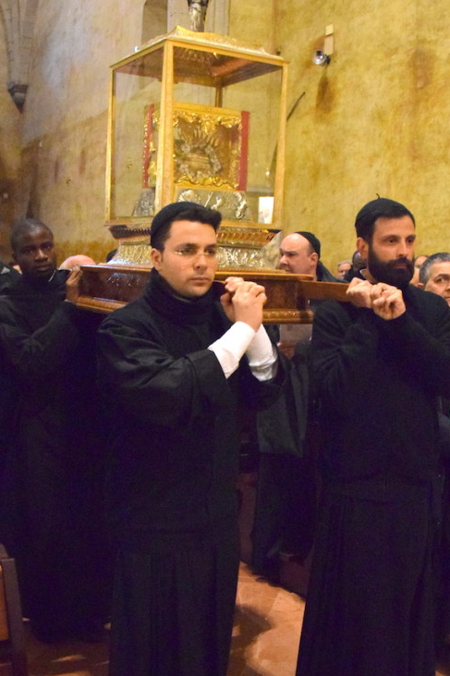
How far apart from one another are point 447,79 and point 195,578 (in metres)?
5.12

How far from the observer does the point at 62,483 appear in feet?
12.4

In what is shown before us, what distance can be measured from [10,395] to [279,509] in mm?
1540

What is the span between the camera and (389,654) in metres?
2.81

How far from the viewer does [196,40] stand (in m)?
3.30

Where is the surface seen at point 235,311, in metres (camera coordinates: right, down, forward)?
(0.03, -0.08, 2.52)

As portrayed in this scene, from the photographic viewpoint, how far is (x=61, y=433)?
376 centimetres

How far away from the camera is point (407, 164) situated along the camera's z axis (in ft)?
22.7

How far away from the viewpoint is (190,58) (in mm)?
3353

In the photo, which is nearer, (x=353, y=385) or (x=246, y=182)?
(x=353, y=385)

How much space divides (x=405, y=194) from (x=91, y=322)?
4.05m

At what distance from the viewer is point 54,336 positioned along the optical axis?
137 inches

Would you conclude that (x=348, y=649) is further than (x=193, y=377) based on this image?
Yes

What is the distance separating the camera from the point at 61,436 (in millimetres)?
3765

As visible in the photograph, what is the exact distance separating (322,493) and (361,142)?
5029 mm

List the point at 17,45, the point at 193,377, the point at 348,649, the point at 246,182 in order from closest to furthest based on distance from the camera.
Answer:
the point at 193,377, the point at 348,649, the point at 246,182, the point at 17,45

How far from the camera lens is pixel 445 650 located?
3699 millimetres

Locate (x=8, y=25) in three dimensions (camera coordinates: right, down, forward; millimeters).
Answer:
(-3708, -5359, 15219)

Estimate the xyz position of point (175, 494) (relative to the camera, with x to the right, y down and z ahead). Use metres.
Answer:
(-0.15, 0.46, 2.55)

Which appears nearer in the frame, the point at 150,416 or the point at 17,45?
the point at 150,416

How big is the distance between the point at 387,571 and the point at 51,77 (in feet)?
41.7

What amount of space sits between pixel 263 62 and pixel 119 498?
1.82 m

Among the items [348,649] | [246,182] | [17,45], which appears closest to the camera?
[348,649]
